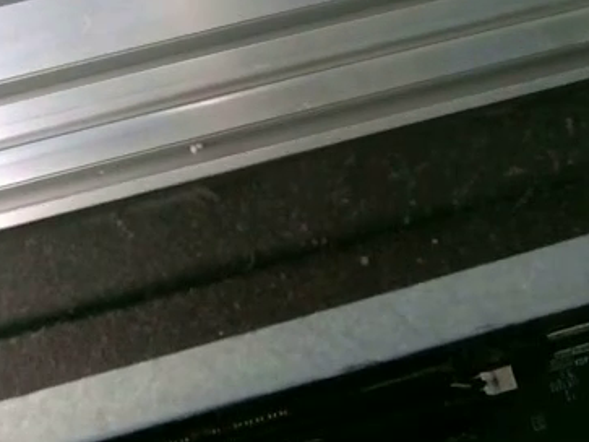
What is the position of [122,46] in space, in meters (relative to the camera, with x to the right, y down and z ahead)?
(-0.065, -0.066, 0.237)

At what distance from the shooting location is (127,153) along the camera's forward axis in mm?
232

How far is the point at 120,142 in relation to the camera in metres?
0.233

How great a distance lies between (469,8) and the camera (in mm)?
247

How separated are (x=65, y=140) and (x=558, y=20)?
192 mm

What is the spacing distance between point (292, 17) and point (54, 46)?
91 millimetres

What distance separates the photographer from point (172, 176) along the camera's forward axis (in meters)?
0.232

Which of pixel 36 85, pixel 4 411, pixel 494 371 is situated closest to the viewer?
pixel 4 411

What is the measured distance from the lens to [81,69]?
0.776ft

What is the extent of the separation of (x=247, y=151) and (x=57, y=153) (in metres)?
0.069

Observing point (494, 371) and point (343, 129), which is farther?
point (343, 129)

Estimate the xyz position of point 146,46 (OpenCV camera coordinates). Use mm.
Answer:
(-55, -66, 237)

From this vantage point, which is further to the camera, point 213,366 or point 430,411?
point 430,411

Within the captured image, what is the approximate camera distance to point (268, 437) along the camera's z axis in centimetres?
19.3

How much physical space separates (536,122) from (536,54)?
210 mm

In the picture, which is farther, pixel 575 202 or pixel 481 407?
pixel 481 407

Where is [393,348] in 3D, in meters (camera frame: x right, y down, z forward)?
(0.008, 0.010, 0.054)

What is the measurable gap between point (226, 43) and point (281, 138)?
0.142ft

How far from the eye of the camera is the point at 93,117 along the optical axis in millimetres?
233

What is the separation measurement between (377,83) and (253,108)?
0.154 ft

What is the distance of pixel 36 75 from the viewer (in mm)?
233

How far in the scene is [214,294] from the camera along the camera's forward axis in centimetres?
5.4

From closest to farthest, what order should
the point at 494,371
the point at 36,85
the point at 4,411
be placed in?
the point at 4,411 < the point at 494,371 < the point at 36,85
